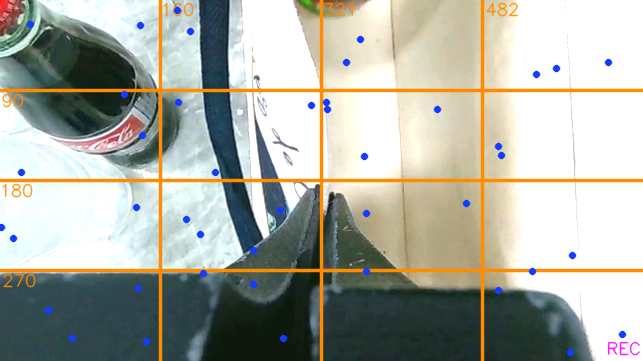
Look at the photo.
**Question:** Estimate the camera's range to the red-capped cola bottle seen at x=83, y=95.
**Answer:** Roughly 0.185 m from the viewpoint.

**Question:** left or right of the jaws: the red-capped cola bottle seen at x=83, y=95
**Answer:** Left for the red-capped cola bottle seen at x=83, y=95.

